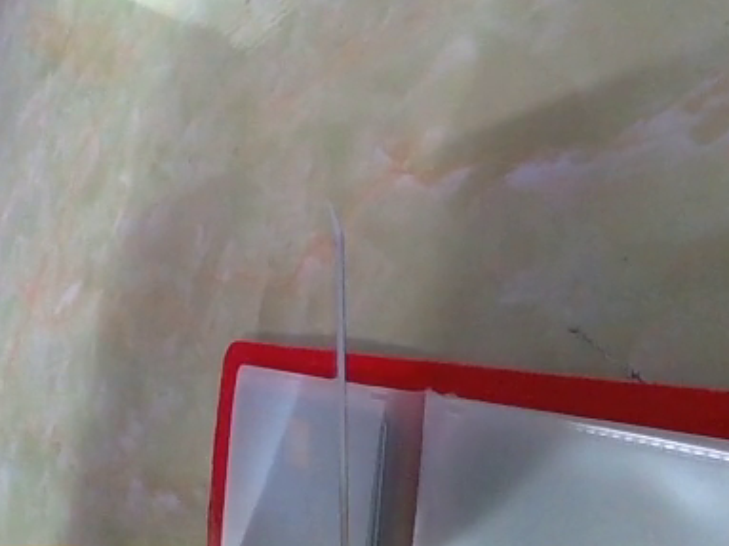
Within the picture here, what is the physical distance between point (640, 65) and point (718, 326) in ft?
0.149

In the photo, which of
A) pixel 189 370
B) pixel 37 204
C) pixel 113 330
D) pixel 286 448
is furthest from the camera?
pixel 37 204

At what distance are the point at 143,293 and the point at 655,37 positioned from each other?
7.29 inches

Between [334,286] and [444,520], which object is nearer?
[444,520]

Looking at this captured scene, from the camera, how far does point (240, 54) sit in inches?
8.93

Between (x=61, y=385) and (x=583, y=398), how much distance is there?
0.244 m

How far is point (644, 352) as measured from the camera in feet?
0.382

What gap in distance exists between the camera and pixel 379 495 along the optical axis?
142 mm

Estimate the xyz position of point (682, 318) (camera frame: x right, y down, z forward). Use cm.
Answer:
(4.8, 0.7, 11.3)

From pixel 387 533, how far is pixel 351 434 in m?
0.021

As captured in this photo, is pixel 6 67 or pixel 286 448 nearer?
pixel 286 448

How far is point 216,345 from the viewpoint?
0.212 meters

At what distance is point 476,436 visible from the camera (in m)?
0.131

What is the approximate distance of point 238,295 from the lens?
0.207 meters

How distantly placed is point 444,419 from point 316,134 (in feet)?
0.285

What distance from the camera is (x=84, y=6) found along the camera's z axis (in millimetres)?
346

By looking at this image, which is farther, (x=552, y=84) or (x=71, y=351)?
(x=71, y=351)

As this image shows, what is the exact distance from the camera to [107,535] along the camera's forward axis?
0.248 meters

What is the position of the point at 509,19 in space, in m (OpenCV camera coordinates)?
(0.028, -0.049, 0.148)

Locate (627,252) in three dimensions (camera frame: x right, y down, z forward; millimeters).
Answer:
(42, -3, 121)

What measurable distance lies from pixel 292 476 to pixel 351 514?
0.022m

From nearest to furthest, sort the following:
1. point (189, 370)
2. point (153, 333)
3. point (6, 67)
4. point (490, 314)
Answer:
point (490, 314), point (189, 370), point (153, 333), point (6, 67)

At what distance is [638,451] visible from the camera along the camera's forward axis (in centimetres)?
10.8
